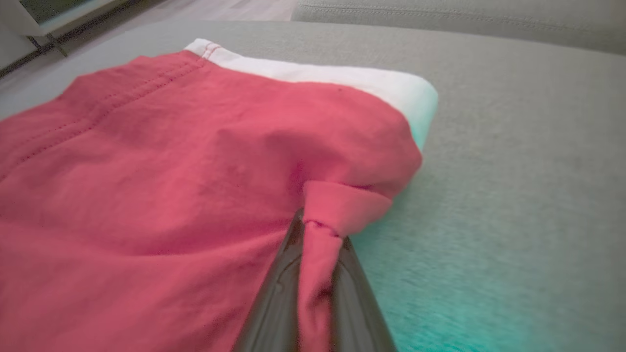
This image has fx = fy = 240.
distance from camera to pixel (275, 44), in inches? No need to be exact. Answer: It's 9 in away.
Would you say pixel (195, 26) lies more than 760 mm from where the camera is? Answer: no
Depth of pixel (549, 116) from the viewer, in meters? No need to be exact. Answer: It's 0.13 m away.
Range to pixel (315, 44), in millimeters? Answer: Estimated at 231 mm.
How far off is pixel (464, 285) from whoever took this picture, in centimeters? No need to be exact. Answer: About 9 cm.
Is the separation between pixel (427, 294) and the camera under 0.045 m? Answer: no
